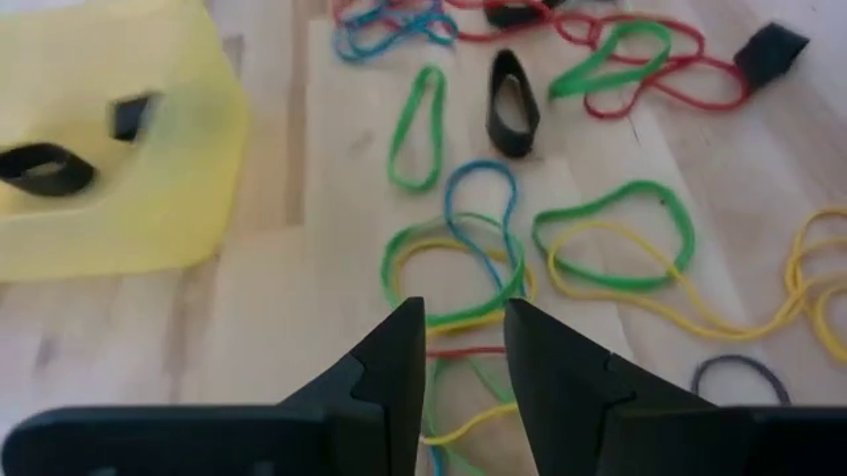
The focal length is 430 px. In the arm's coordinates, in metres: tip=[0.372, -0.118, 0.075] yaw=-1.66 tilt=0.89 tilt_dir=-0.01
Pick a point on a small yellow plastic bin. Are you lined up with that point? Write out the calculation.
Small yellow plastic bin: at (95, 53)
Where the gripper would land if lowered straight down: (472, 377)
Error right in the image ≈ -0.192 m
Error up in the image ≈ 0.166 m
Image right, in the arm's axes = (cos(yaw), sin(yaw)) = (cos(-1.66), sin(-1.66)) = (-0.089, -0.996)
Image up, in the arm's axes = (-sin(yaw), cos(yaw)) = (0.996, -0.089)
Move = error right * image right + error up * image up = -0.192 * (-0.089, -0.996) + 0.166 * (0.996, -0.089) = (0.182, 0.176) m
Target = tip + move = (0.372, -0.118) + (0.182, 0.176) = (0.554, 0.058) m
Distance to move = sqrt(0.182^2 + 0.176^2) = 0.253 m
Lined up (within 0.02 m)? 0.253 >= 0.02, so no
